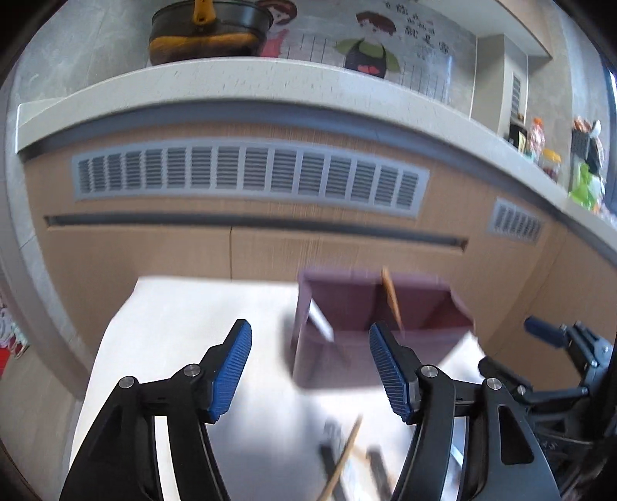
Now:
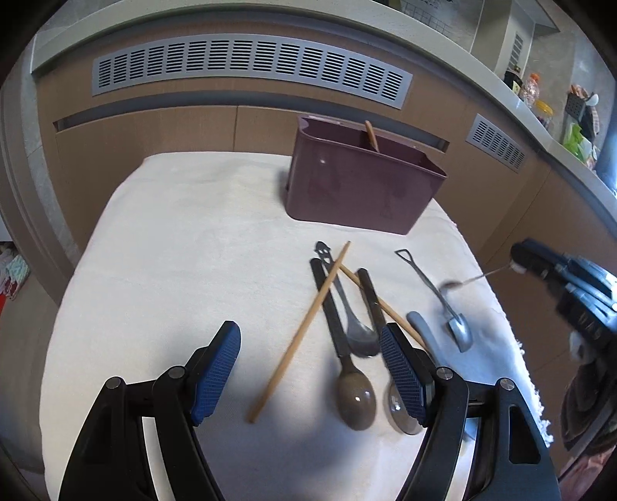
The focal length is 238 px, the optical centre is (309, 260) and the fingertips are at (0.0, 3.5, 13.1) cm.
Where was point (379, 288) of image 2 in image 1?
[390, 463]
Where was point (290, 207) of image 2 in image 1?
[297, 376]
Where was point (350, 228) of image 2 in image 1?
[363, 394]
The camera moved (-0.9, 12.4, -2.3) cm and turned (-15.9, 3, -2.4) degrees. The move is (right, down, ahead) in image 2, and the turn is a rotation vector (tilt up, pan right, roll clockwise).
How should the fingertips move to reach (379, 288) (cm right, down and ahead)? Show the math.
Same point in image 1: (390, 463)
Lens distortion: too large to triangulate
Depth by eye ≈ 23.8 cm
Right of the camera ≈ 7.2 cm
Down from the camera ≈ 2.8 cm
Offset = (right, down, depth) - fingertips = (7.2, 2.8, 23.8) - (0.0, 3.5, 13.1) = (7.2, -0.7, 10.7) cm
Between the fingers? no
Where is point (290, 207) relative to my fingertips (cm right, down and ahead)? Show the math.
Same point in image 1: (297, 376)
Lens distortion: too large to triangulate
Depth by eye ≈ 27.5 cm
Right of the camera ≈ -2.2 cm
Down from the camera ≈ -6.3 cm
Offset = (right, down, depth) - fingertips = (-2.2, -6.3, 27.5) - (0.0, 3.5, 13.1) = (-2.2, -9.8, 14.4) cm
Between the fingers? no
